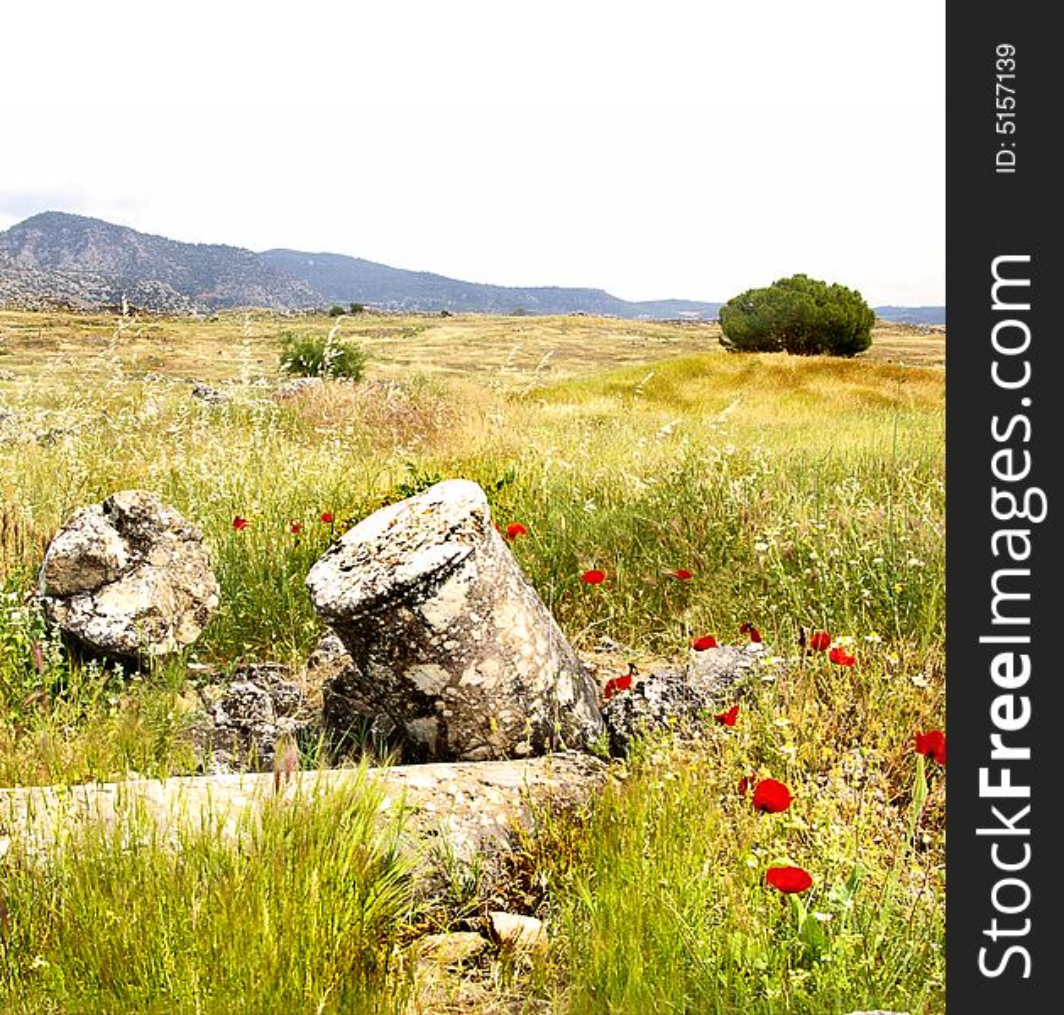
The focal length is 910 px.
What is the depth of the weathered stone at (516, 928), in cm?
273.4
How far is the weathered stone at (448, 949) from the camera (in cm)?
270.1
